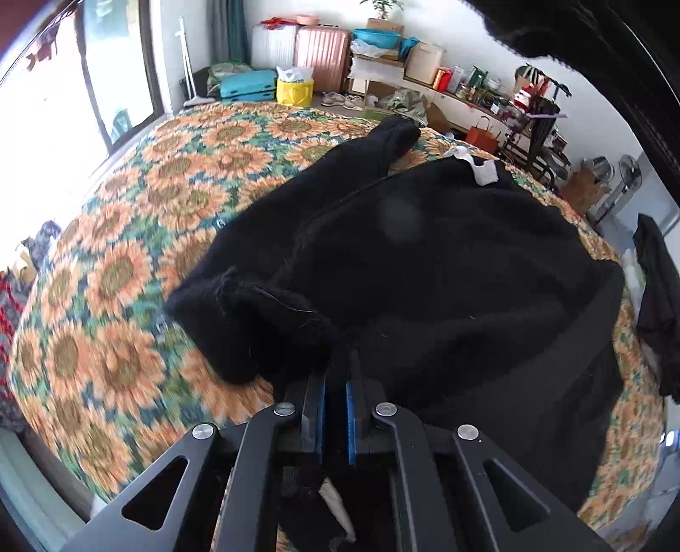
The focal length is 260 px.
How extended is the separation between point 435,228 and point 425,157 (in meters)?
0.183

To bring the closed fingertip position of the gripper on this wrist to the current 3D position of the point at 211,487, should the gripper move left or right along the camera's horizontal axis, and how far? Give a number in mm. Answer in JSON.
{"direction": "left", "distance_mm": 33}

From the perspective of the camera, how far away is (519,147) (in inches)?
55.56

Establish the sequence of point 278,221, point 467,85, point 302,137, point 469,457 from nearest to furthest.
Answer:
point 469,457, point 278,221, point 302,137, point 467,85

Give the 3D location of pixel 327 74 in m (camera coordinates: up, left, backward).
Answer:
(1.752, 0.078, -1.626)

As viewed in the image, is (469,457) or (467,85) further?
(467,85)

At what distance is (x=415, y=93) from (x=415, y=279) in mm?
1967

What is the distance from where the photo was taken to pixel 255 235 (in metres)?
0.196

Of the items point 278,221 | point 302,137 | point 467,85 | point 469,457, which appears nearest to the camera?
point 469,457

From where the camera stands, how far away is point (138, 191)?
0.232m

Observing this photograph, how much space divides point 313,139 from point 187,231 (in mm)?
215

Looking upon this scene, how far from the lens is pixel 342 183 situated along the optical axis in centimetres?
24.9

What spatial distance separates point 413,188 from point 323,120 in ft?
0.748

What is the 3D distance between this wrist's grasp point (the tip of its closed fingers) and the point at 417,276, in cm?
9.8

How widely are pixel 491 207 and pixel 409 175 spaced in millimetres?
101

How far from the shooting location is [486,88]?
1.336 m

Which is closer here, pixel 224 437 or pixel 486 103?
pixel 224 437

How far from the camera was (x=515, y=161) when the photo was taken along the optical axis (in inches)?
59.55

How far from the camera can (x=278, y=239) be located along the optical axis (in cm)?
20.2

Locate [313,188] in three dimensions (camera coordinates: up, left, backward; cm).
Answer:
(9.4, 2.2, -23.6)

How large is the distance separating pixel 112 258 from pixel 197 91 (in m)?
2.362

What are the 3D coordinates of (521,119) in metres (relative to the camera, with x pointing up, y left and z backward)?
(1.153, -1.257, -1.165)

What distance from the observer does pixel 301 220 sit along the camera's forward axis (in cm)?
22.0

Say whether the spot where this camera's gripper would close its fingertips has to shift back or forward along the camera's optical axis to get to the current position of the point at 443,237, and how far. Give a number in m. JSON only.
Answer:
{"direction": "forward", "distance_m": 0.089}

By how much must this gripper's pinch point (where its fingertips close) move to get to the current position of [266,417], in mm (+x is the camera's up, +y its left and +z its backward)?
(-4, 21, 60)

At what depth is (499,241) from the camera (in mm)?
224
